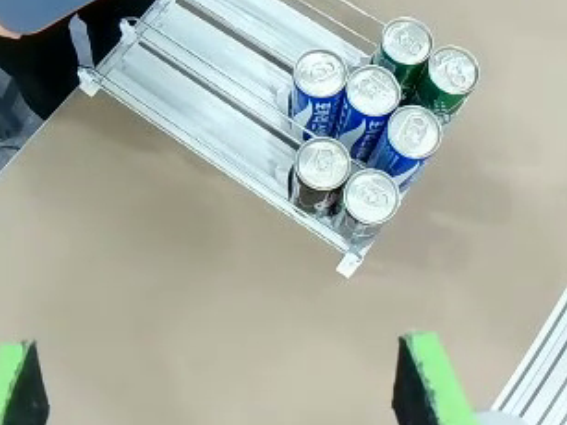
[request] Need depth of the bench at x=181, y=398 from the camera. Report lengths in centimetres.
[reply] 67.3cm
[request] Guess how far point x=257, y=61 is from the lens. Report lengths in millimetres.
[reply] 757mm
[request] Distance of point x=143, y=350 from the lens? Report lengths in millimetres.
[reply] 683mm
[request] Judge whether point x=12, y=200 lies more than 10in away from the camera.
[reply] yes
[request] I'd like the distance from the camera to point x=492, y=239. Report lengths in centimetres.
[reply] 72.5cm
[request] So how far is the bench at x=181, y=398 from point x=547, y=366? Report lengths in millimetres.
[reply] 480mm
